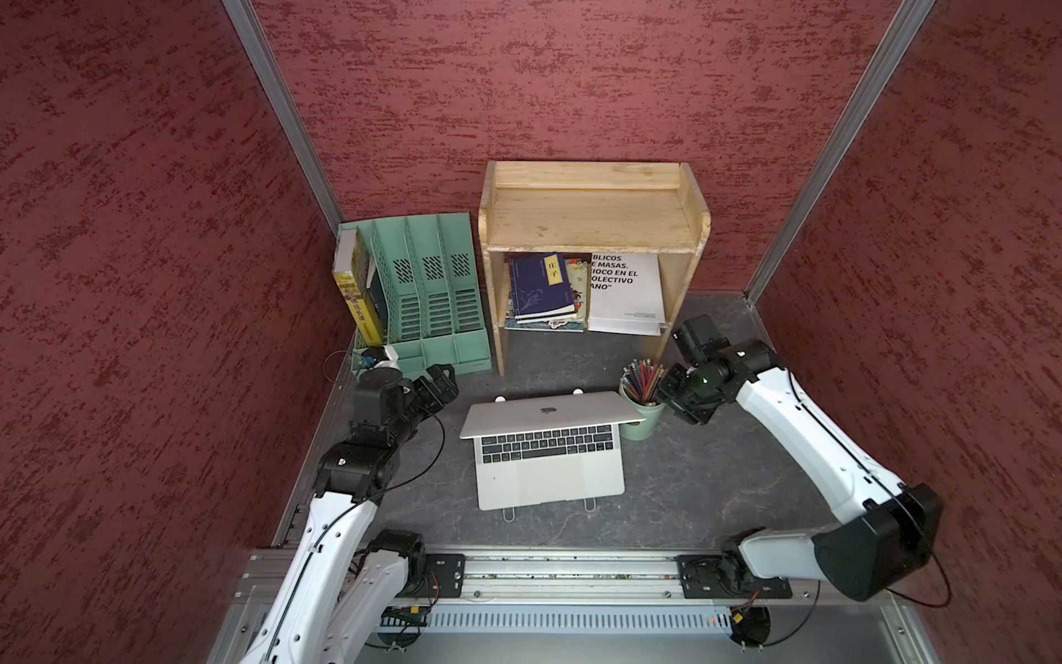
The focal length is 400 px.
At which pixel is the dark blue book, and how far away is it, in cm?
(540, 285), 90.5 cm
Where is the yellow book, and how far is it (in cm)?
(350, 268), 90.9 cm
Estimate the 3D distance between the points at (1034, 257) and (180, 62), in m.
1.276
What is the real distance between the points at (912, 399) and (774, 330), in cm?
43.9
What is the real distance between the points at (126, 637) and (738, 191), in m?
1.380
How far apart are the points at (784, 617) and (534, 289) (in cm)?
78.0
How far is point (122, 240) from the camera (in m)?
0.532
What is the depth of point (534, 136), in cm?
89.6
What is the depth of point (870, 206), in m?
0.822
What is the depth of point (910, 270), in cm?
73.6
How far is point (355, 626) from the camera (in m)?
0.513
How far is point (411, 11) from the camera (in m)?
0.722
